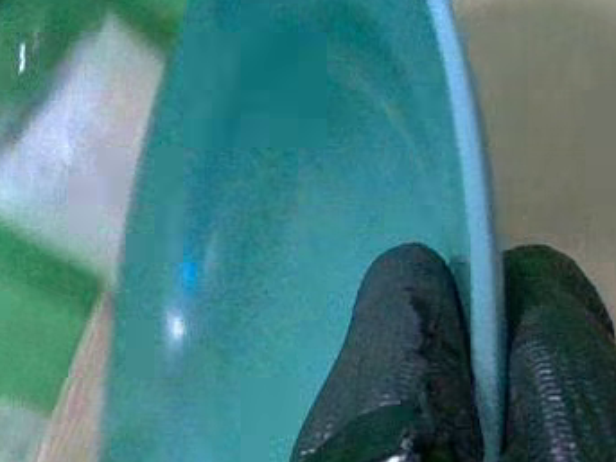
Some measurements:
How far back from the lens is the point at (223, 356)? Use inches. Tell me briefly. Along the camera's viewing axis, the point at (223, 356) is 8.6 in out.
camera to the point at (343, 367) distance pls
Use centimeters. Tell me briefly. In this image, the depth of the point at (343, 367) is roughly 7.0 cm.
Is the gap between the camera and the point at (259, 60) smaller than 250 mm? yes
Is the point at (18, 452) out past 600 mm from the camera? no
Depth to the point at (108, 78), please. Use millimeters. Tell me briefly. Relative to the camera, the point at (108, 78) sits at a depth of 345 mm.
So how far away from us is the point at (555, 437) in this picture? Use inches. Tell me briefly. The distance between the lens and the point at (555, 437) is 2.3 in.
